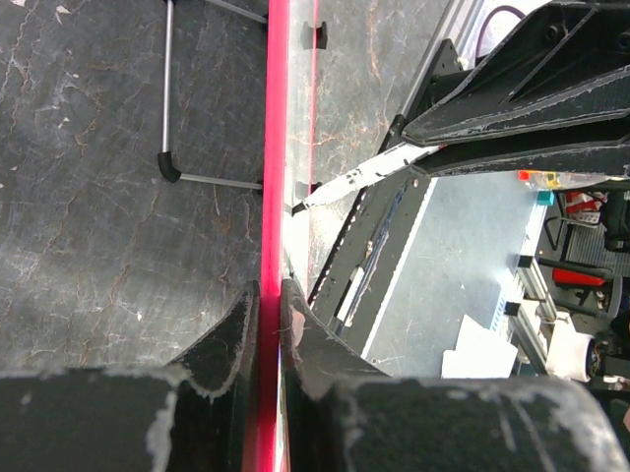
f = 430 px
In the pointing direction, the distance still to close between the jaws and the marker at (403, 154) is 5.8 centimetres.
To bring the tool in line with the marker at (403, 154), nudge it right.
